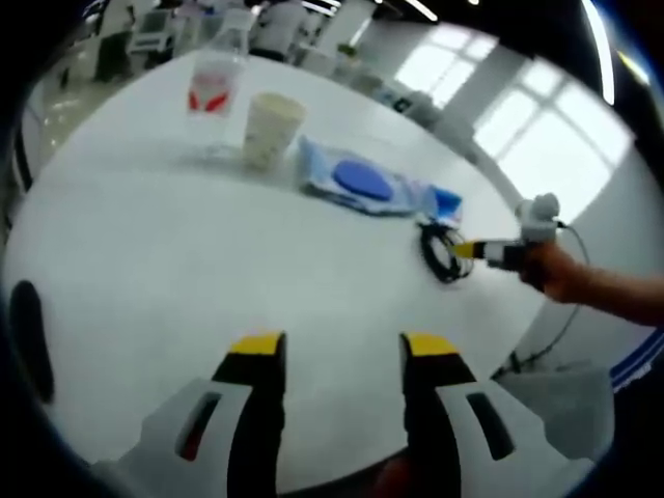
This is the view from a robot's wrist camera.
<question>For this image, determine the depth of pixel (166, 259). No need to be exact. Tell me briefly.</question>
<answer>Along the camera's viewing axis, pixel (166, 259) is 13 centimeters out.</answer>
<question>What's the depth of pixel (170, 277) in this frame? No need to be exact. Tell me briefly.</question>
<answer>The camera's distance to pixel (170, 277) comes out to 13 centimeters.</answer>
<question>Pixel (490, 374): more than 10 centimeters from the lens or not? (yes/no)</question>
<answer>Yes.</answer>
